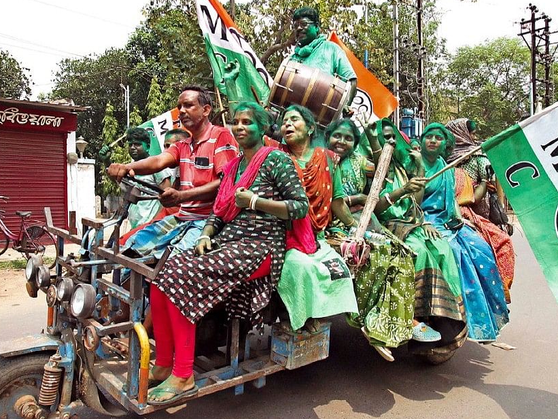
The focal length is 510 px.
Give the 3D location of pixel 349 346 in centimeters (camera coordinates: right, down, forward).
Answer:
(64, 125, 466)

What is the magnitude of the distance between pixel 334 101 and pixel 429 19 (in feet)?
70.2

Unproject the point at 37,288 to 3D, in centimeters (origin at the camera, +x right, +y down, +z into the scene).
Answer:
(-142, 47, 317)

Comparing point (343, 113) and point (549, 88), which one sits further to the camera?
point (549, 88)

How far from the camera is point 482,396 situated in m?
3.60

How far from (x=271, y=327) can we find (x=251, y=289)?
0.44 m

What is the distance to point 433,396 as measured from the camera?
3.64m

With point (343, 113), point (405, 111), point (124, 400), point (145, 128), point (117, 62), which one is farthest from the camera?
point (117, 62)

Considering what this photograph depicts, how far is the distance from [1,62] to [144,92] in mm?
6927

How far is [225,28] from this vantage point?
4872 mm

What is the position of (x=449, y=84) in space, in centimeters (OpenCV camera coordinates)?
(1119, -818, 3284)

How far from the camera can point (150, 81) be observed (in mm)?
28211

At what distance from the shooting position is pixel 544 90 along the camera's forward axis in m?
23.2

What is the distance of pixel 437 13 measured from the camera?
74.2ft

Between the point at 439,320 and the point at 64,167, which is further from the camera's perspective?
the point at 64,167

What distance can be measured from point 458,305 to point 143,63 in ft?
92.7

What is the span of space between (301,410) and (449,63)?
32.4m

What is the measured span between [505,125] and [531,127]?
2975 centimetres

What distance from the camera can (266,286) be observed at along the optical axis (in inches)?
117

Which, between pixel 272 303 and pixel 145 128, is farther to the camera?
pixel 145 128

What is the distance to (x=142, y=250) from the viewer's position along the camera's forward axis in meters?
3.19

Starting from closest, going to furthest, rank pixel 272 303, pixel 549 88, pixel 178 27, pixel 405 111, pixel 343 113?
pixel 272 303 → pixel 343 113 → pixel 405 111 → pixel 178 27 → pixel 549 88

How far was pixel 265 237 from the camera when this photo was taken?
2.93m
